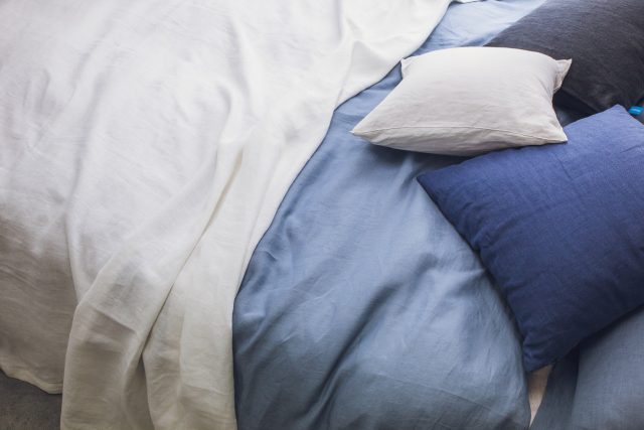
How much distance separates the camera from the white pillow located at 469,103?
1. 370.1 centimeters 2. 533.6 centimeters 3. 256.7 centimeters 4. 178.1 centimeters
4.
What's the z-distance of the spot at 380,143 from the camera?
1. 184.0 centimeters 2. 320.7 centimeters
1.
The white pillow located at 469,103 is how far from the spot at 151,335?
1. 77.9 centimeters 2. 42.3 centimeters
1.
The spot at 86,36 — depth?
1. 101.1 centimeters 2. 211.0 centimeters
2.
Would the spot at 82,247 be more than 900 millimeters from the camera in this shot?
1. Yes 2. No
1.
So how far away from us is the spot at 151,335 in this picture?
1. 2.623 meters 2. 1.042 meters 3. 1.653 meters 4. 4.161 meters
3.
